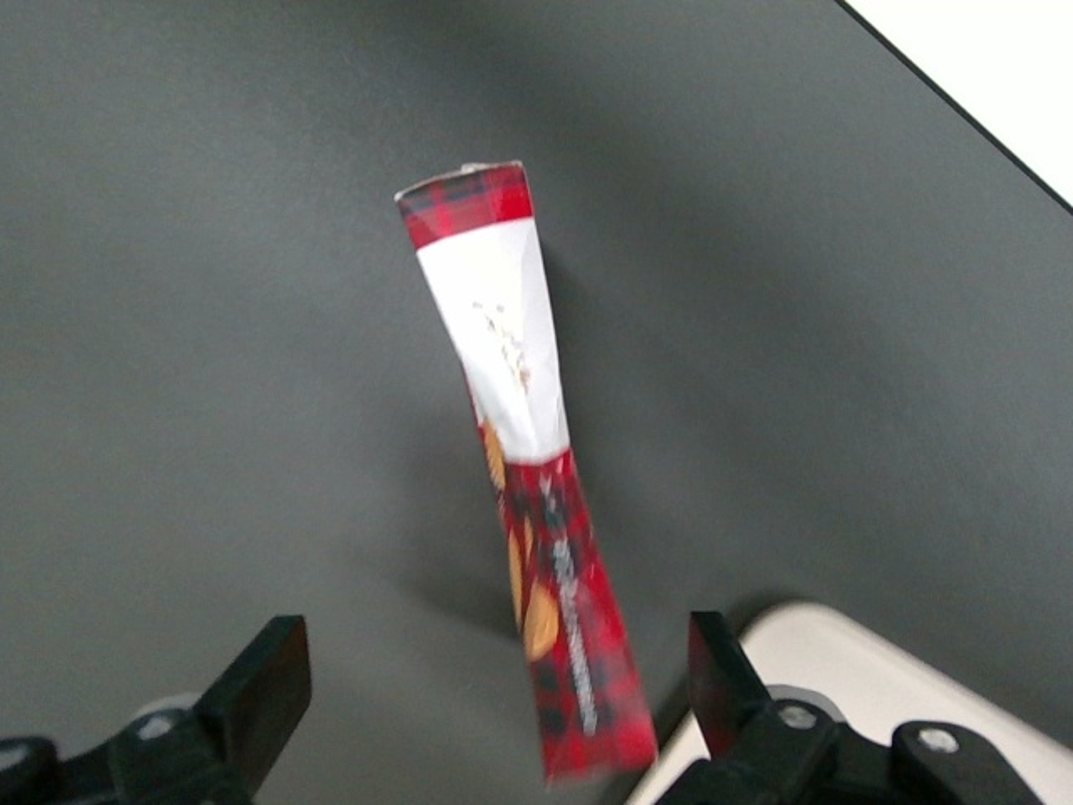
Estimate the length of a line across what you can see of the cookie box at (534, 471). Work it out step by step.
Actual span ~ 21.0 cm
Edge pixels: (457, 171), (612, 770)
Apparent span = sqrt((612 - 457)**2 + (770 - 171)**2) = 619 px
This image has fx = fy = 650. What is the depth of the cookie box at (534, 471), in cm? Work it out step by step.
Depth = focal length * actual span / apparent span = 650 * 21.0 / 619 = 22.1 cm
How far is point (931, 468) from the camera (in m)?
0.326
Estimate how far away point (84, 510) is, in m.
0.312
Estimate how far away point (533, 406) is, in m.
0.206
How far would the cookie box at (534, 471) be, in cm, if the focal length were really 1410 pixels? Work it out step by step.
Depth = focal length * actual span / apparent span = 1410 * 21.0 / 619 = 47.8 cm
